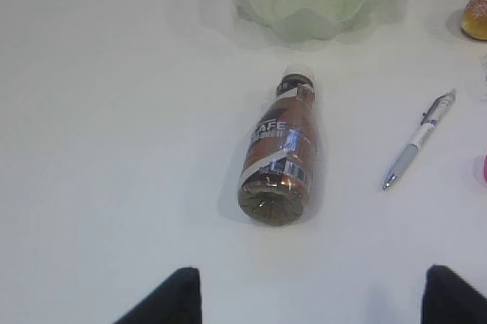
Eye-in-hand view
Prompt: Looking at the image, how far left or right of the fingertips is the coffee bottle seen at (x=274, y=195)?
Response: left by 2.6 centimeters

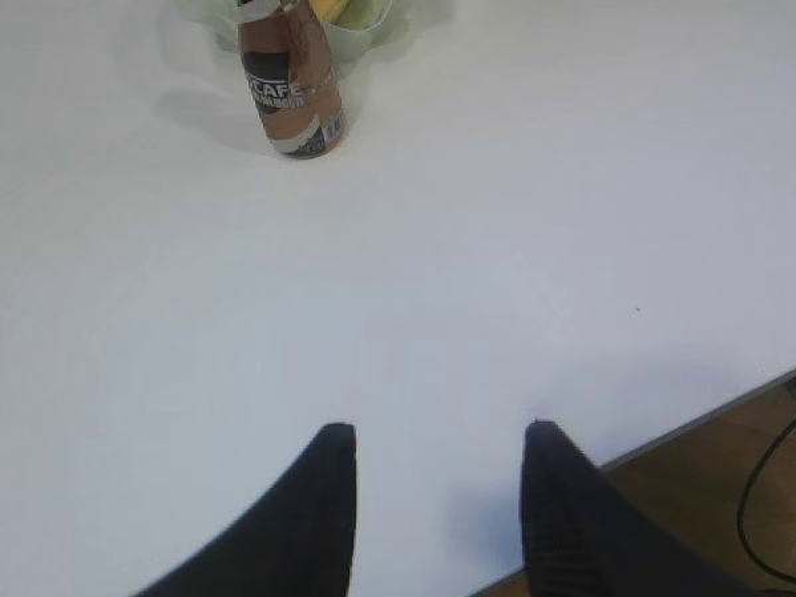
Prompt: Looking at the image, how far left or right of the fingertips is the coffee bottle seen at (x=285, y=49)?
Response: left by 9.1 centimeters

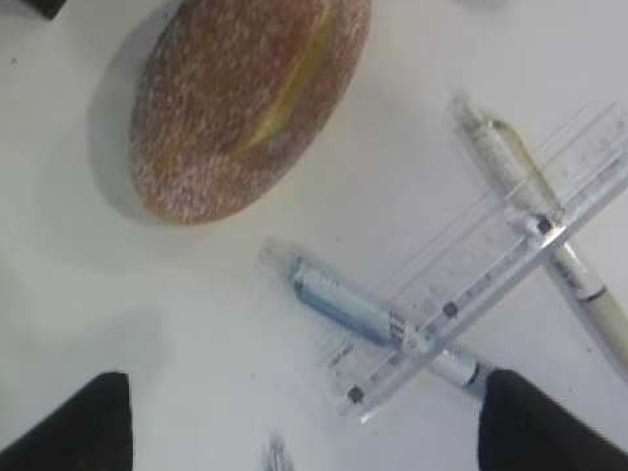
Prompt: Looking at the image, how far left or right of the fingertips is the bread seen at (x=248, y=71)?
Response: left by 1.8 centimeters

